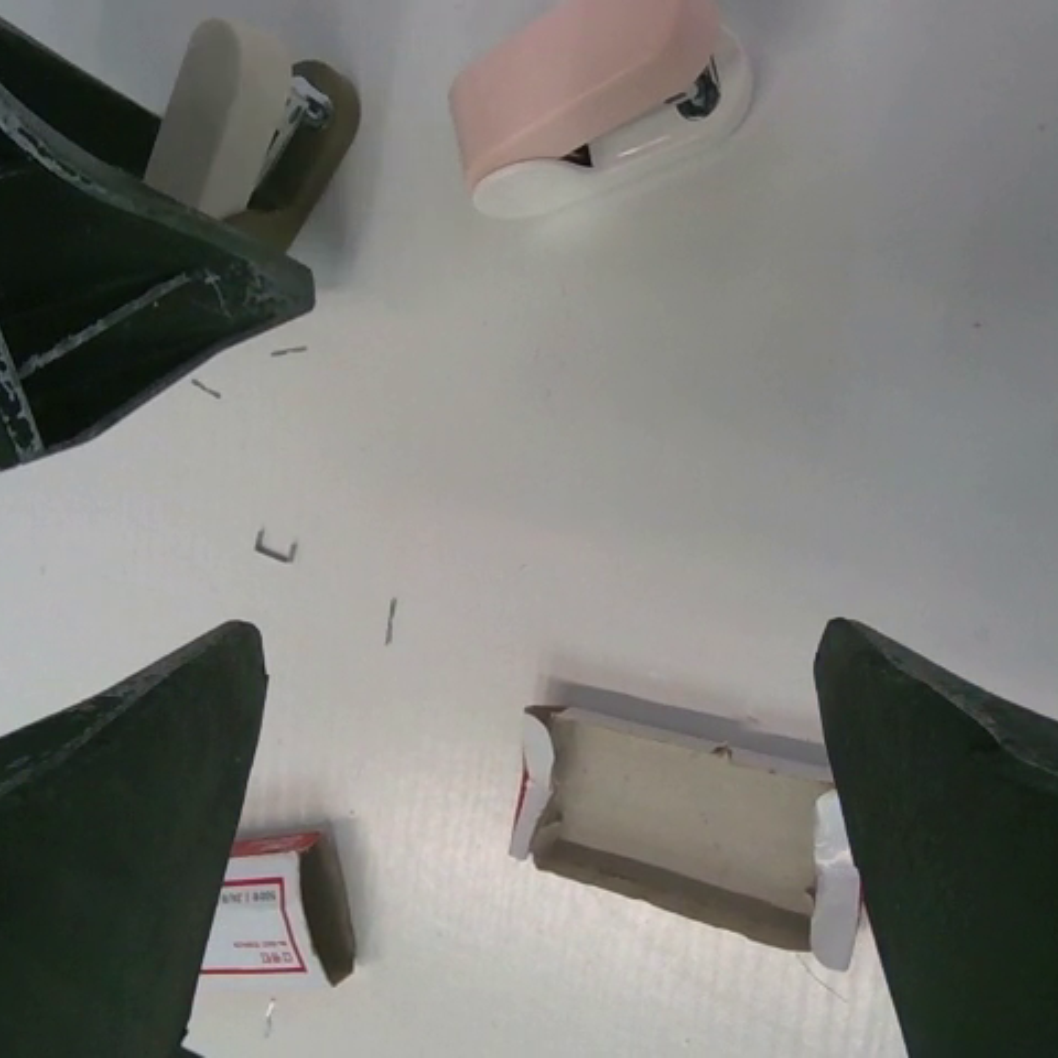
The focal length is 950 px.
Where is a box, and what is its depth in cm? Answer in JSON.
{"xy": [278, 946], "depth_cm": 24.8}
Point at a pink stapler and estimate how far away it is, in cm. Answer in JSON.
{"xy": [602, 98], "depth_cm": 18.8}
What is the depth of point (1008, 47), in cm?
18.6
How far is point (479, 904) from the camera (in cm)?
24.0
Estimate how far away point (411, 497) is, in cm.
24.8
